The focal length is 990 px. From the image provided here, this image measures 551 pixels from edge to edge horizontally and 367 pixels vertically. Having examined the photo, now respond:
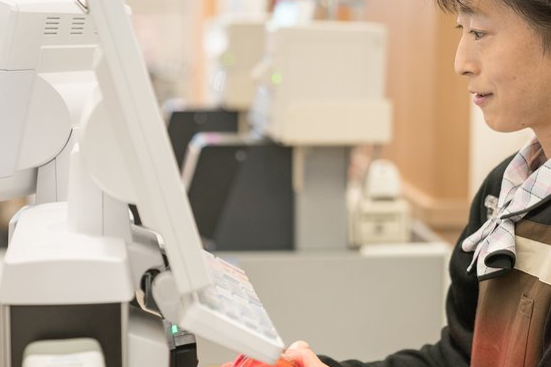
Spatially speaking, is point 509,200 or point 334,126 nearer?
point 509,200

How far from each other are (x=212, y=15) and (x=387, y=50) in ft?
16.7

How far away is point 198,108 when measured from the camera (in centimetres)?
477

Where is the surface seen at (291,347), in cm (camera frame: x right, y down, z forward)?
(2, 22, 135)

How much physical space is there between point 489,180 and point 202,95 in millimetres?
7901

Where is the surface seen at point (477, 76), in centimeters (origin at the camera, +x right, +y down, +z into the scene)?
(29, -15, 138)

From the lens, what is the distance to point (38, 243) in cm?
114

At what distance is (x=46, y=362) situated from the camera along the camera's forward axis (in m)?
1.03

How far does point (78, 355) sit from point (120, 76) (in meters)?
0.30

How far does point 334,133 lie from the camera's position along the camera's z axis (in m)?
3.18

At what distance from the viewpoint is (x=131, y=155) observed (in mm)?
1042

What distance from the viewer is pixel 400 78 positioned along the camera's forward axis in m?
4.69

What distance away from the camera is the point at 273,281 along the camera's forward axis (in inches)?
125

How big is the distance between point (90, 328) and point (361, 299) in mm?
2204

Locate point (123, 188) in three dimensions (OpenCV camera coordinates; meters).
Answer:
(-0.17, 0.01, 1.10)

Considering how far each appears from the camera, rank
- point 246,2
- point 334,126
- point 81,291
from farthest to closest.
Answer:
point 246,2 → point 334,126 → point 81,291

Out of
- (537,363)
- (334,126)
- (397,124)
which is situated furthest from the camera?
(397,124)

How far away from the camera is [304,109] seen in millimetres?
3165

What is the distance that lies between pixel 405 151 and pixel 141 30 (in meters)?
4.49

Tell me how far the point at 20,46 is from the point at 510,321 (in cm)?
79

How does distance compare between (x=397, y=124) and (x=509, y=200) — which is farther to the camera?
(x=397, y=124)

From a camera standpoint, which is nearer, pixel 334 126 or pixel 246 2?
pixel 334 126

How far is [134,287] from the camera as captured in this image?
1.13 metres
